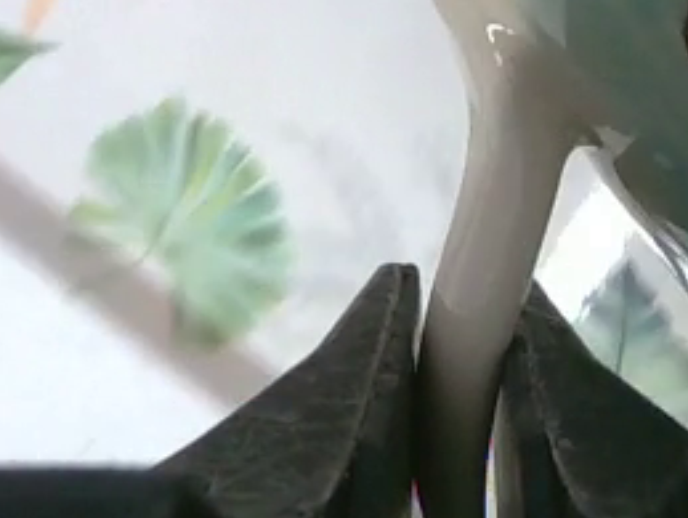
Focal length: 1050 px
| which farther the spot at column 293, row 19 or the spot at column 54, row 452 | The spot at column 54, row 452 |
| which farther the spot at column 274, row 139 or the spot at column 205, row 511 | The spot at column 274, row 139 |
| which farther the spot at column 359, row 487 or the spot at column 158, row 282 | The spot at column 158, row 282 |
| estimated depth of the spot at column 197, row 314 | 302mm |
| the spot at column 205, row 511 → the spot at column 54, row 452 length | 313mm |
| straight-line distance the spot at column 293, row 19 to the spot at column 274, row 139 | 32mm |
